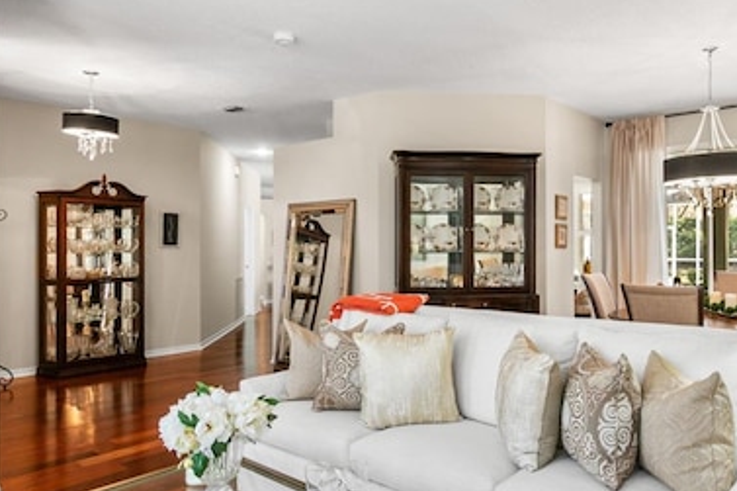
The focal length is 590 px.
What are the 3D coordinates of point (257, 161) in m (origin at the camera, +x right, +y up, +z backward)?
(-1.70, 1.32, -9.42)

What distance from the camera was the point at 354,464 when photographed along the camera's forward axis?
7.97 ft

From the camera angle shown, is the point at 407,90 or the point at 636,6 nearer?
the point at 636,6

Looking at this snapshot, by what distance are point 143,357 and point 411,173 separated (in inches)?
141

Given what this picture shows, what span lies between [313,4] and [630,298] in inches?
106

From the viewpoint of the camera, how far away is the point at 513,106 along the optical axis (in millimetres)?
5328

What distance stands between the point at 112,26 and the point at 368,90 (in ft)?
7.06

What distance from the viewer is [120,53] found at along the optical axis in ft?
14.5

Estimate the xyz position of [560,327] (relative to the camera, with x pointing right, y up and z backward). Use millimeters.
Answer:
(830, -354, -2479)

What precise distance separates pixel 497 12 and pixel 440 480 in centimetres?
263

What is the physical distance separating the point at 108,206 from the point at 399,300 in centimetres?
411

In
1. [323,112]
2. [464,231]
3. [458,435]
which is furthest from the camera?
[323,112]

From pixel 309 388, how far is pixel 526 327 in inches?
44.0

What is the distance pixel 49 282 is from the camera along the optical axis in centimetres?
605

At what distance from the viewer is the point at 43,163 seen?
6130 millimetres

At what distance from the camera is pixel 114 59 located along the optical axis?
456cm

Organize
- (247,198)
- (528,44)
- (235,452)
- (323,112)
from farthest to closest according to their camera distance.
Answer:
1. (247,198)
2. (323,112)
3. (528,44)
4. (235,452)

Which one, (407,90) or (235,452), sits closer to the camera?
(235,452)

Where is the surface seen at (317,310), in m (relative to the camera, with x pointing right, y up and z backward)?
(-0.48, -0.64, -5.95)

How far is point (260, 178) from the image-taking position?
11.5m

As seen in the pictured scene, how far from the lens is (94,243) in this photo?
632 centimetres

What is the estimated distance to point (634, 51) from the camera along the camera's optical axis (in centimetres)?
401

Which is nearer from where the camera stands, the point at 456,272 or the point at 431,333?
the point at 431,333
